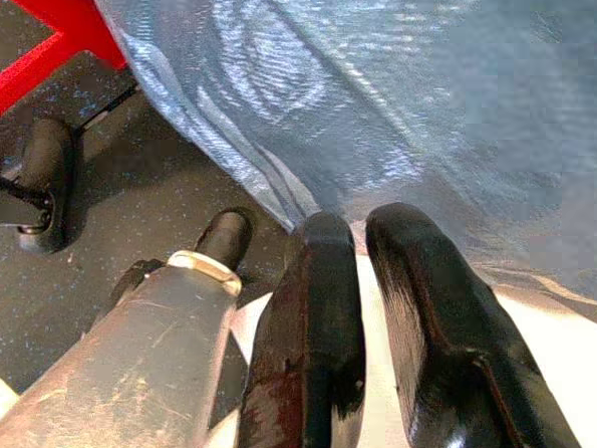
Between the blue plastic sheet at (386, 100) and the spot at pixel (49, 296), how far is it, in cm? Answer: My estimate is 65 cm.
The blue plastic sheet at (386, 100) closer than the spot at pixel (173, 213)? Answer: yes
How far away does the spot at pixel (345, 67) sit from the point where this was shot, in cm? Answer: The depth is 15 cm.
Tell me how far into the scene the spot at pixel (132, 62) sits, measured from the camera. [cm] Answer: 33 cm or so.
From this vantage point, how far off is the spot at pixel (280, 97), in cm? Answer: Maybe 19 cm.
